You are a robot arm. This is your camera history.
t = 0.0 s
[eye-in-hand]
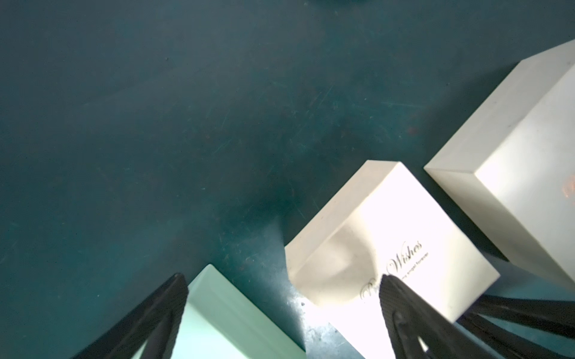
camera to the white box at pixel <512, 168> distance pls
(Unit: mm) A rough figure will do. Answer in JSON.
{"estimate_mm": 99}
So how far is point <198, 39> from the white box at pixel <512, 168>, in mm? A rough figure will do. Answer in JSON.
{"estimate_mm": 183}
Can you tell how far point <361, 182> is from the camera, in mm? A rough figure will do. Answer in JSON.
{"estimate_mm": 115}
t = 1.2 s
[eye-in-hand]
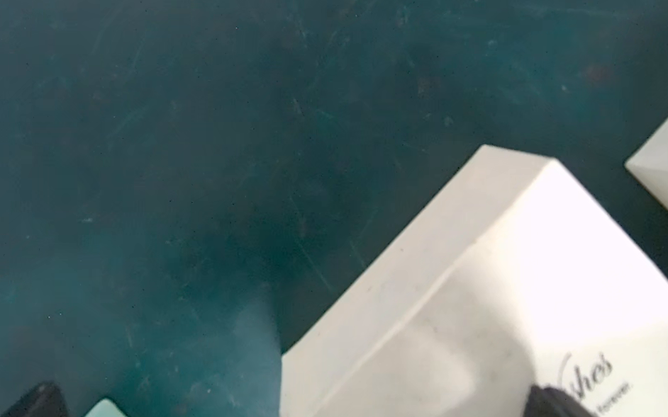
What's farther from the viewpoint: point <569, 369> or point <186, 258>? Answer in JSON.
{"estimate": "point <186, 258>"}
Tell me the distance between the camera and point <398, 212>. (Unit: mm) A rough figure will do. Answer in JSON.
{"estimate_mm": 130}
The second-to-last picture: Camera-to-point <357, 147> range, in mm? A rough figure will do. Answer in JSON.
{"estimate_mm": 131}
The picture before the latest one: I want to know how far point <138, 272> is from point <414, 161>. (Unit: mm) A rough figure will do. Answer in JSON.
{"estimate_mm": 194}
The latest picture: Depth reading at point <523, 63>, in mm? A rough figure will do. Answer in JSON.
{"estimate_mm": 126}
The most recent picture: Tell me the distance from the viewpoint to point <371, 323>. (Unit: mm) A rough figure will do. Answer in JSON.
{"estimate_mm": 107}
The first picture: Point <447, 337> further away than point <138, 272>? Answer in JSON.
{"estimate": false}
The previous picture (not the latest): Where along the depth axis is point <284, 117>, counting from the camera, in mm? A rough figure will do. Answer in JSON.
{"estimate_mm": 128}
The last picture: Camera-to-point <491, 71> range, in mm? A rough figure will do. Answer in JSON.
{"estimate_mm": 126}
